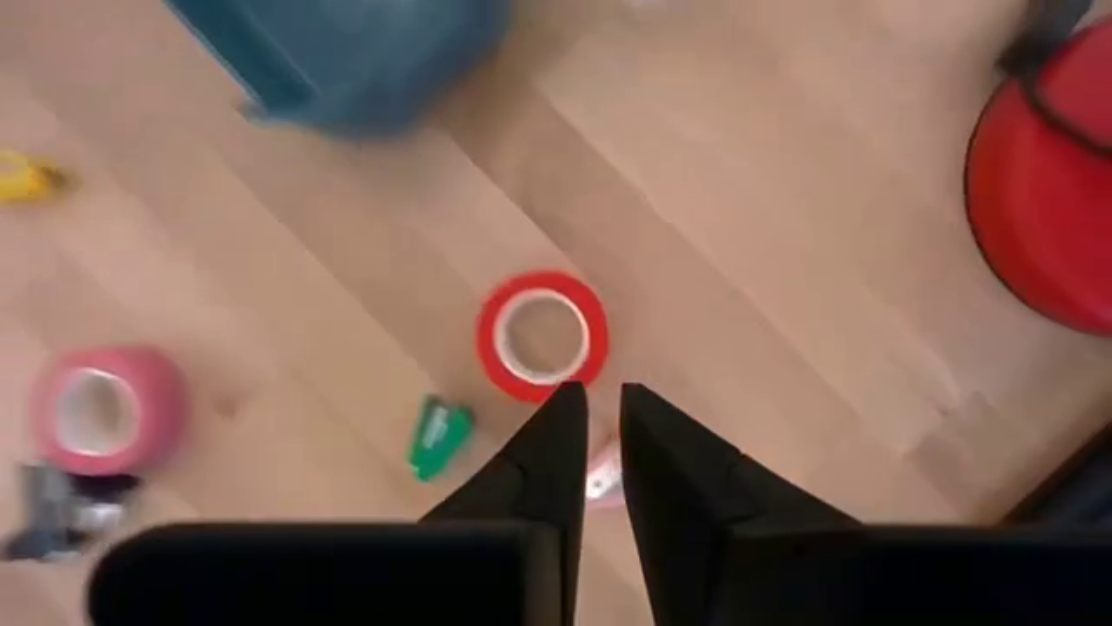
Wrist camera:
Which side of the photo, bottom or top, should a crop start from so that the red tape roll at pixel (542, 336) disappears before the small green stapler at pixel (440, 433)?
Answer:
Top
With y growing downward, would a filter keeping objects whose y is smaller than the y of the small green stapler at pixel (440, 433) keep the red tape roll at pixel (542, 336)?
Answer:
Yes
